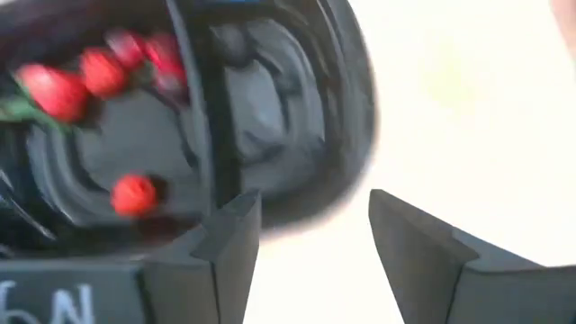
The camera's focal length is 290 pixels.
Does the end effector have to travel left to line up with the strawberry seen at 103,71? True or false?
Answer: True
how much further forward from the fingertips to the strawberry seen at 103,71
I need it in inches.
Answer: Roughly 3.7in
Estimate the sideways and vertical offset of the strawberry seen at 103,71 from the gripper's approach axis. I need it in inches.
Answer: 5.0in to the left and 1.8in up
